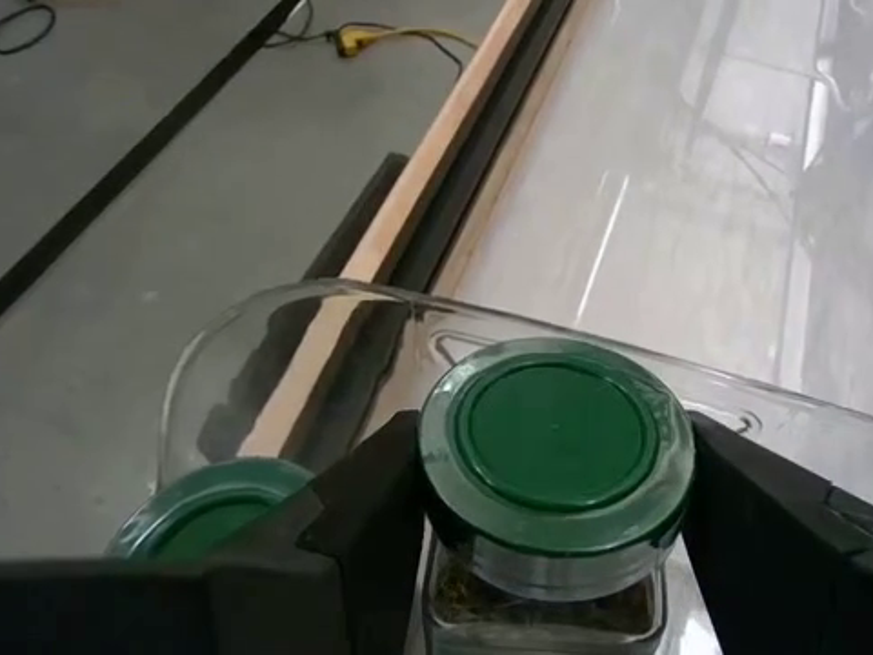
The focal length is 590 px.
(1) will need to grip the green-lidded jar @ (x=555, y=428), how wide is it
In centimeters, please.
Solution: ~3.9 centimeters
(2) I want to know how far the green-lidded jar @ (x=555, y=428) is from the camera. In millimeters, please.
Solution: ~90 millimeters
